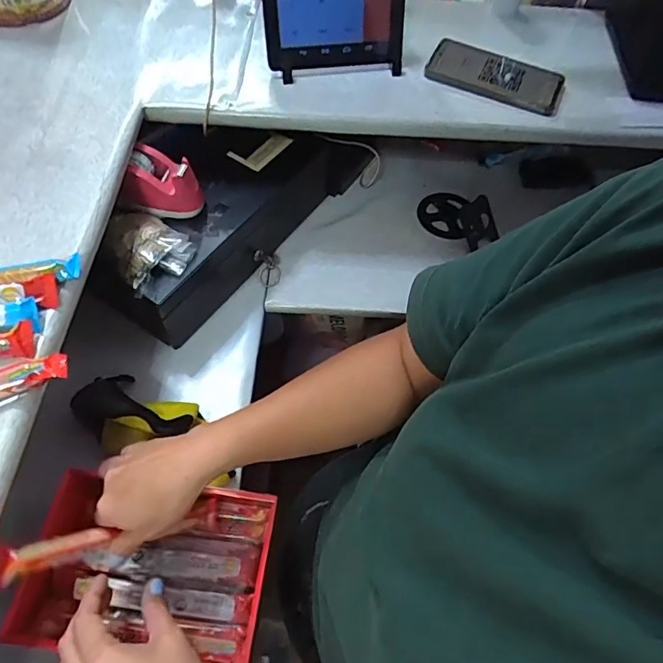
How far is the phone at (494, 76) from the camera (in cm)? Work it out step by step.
Edges: (430, 56), (558, 97)
Physical span across the line of sight ≈ 17.0 cm
Span in the image = √((558 − 430)² + (97 − 56)²) = 134 px
Focal length ≈ 480 px
Distance from the camera = focal length × physical span / span in the image = 480 × 17.0 / 134 = 60.9 cm
